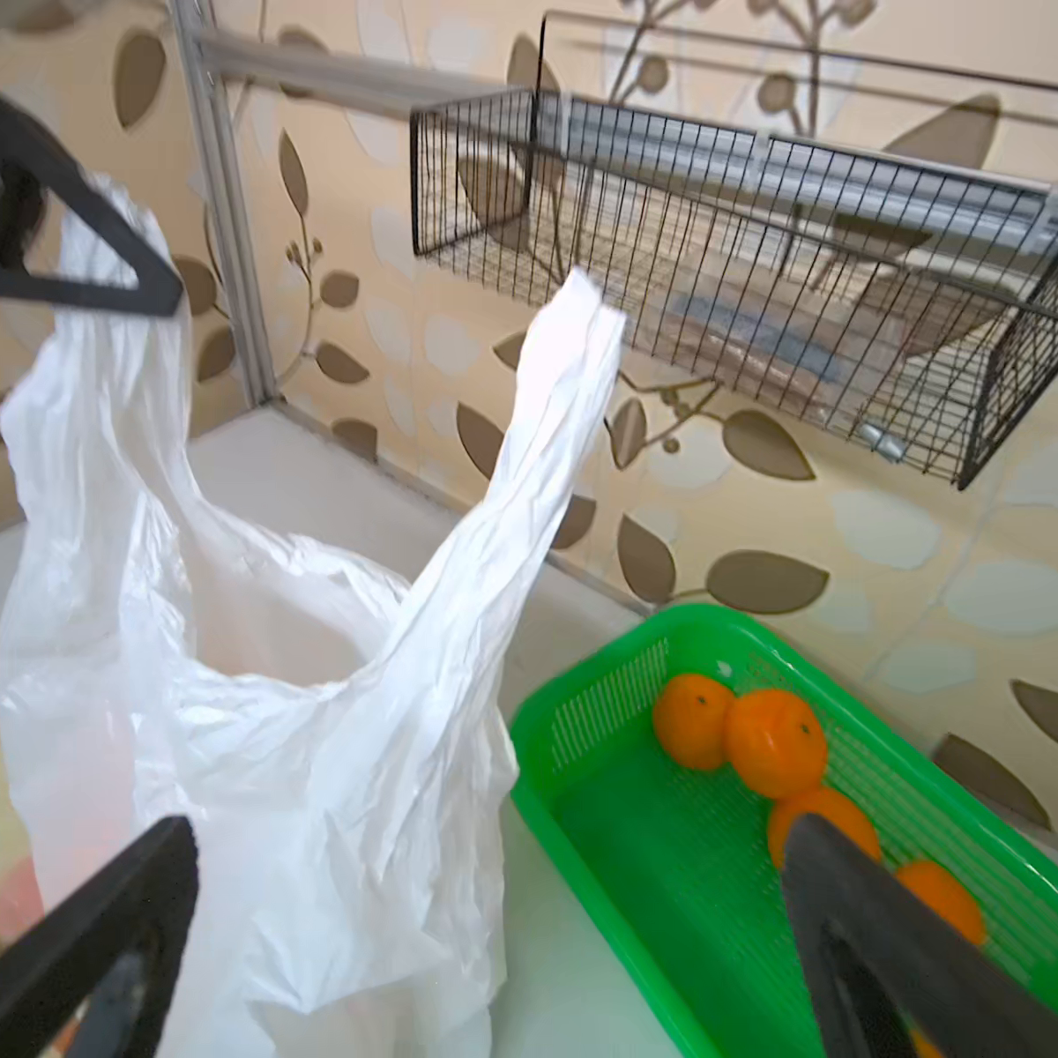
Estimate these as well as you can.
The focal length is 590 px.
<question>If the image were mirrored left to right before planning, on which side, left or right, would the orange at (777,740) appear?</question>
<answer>left</answer>
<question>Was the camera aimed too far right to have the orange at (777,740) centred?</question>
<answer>no</answer>
